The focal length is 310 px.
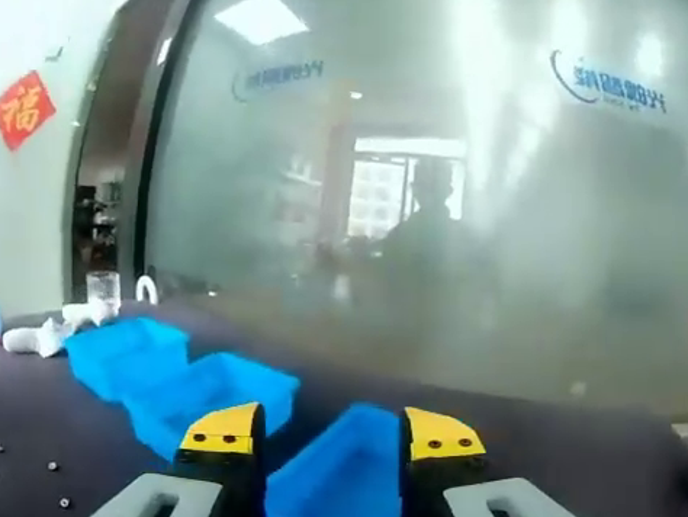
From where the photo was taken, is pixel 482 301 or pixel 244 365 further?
pixel 482 301

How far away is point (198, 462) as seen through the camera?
62 millimetres

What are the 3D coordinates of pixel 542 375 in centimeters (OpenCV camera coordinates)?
(31.4, 18.2, 38.7)

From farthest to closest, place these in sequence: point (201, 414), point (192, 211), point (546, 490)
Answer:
point (192, 211)
point (201, 414)
point (546, 490)

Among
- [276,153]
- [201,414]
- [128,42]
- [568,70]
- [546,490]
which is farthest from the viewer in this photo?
[128,42]

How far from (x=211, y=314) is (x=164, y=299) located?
0.176 meters

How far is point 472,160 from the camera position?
1.366 ft

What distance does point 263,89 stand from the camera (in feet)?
1.832

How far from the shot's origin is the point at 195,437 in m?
0.073

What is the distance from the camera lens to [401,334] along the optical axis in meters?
0.480

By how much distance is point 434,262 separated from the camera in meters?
0.452

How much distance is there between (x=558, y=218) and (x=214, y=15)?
0.982 m

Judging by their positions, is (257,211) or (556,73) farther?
(257,211)

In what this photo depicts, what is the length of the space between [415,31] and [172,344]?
2.091ft

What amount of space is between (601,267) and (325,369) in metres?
0.464

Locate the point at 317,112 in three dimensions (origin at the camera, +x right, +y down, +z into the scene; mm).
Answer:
(-48, -265, 512)

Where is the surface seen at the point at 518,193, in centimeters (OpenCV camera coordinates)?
(25.6, -9.6, 39.3)

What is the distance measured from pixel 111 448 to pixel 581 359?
624 millimetres

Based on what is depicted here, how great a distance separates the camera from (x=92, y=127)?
1.197 metres

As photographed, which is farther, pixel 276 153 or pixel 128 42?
pixel 128 42

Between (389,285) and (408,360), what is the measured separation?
0.425 feet

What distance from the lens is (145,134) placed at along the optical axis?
0.682m

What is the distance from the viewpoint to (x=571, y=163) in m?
0.353
